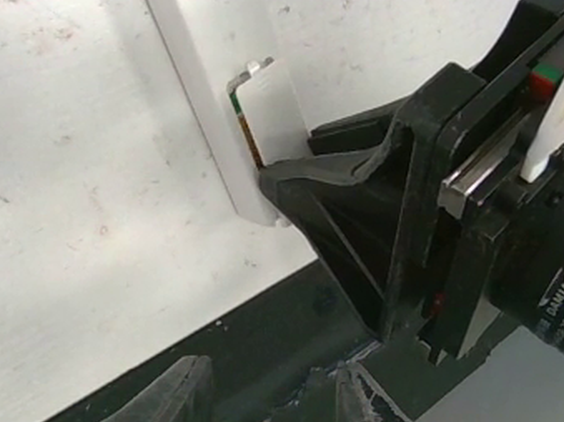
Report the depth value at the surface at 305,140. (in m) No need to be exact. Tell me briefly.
Looks like 0.29 metres.
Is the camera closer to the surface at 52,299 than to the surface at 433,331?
Nope
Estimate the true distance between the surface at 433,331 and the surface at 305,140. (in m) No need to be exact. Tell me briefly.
They're about 0.10 metres apart.
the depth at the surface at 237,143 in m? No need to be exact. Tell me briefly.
Somewhere near 0.27 metres.
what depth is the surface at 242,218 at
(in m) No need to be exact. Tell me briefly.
Close to 0.31 metres.
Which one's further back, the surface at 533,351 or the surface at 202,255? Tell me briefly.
The surface at 533,351 is the more distant one.
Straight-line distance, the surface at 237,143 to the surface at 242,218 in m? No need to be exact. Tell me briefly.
Best guess: 0.04 metres.
